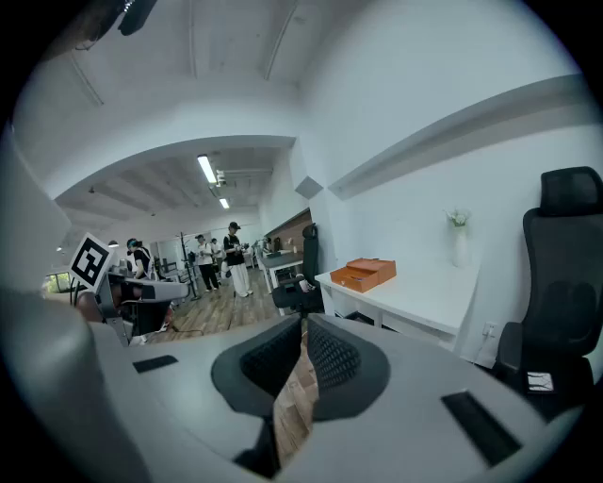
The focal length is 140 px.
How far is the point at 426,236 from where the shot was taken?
30.62 inches

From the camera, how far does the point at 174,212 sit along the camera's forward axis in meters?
5.02

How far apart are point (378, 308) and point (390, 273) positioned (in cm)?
26.7

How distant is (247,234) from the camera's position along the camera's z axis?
603.1cm

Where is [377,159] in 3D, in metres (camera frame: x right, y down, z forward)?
(0.569, -0.629, 0.903)

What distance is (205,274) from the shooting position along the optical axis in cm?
416.4

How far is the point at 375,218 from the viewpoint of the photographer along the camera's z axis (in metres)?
1.16

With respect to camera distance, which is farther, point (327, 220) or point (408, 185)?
point (327, 220)

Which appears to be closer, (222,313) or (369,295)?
(369,295)

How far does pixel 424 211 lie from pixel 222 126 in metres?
2.03

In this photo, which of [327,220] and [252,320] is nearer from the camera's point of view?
[327,220]

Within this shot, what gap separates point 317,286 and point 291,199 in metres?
1.80

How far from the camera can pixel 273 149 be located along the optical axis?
3.10 metres

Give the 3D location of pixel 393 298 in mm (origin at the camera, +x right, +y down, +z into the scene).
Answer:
(360, 213, 482)

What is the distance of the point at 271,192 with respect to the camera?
4.16m

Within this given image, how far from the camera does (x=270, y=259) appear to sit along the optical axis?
2.68m

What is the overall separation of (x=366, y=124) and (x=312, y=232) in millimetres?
1167
